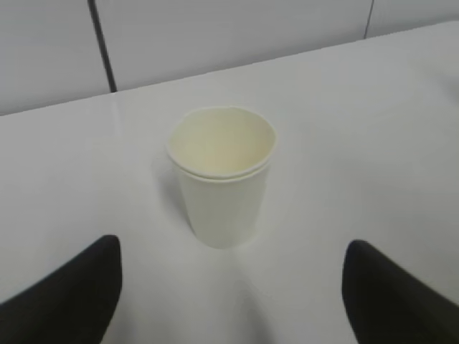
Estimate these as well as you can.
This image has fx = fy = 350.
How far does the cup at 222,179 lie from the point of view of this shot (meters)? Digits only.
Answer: 0.204
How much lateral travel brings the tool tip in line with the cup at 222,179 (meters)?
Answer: left by 0.007
